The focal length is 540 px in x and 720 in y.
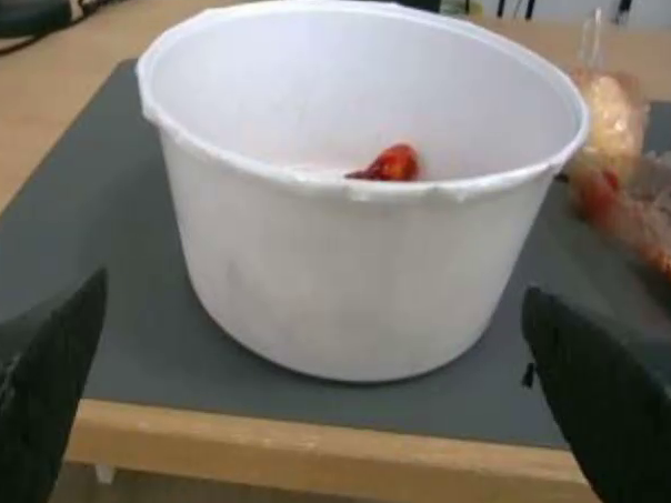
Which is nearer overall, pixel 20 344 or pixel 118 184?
pixel 20 344

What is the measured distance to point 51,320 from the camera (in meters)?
0.095

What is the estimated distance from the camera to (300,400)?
0.271 metres

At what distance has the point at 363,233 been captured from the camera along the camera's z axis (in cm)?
23.0

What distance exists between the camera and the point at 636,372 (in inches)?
3.68

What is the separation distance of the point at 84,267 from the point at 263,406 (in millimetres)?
142

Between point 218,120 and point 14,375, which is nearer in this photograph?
point 14,375

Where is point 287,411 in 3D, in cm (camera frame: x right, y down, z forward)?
(-2.4, 6.0, 26.5)

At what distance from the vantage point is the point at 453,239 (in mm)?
241

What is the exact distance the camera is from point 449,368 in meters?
0.300

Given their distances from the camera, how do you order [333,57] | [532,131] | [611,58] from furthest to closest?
[611,58]
[333,57]
[532,131]

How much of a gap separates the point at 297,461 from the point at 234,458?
1.18 inches

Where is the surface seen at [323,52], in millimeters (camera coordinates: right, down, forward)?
(-9, -109, 406)

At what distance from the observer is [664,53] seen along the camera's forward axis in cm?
77.4

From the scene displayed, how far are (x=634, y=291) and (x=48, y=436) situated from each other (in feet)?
1.195

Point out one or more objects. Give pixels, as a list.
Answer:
- white bowl (360, 191)

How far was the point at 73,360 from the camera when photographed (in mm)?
103

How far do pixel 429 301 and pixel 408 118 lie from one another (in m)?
0.166
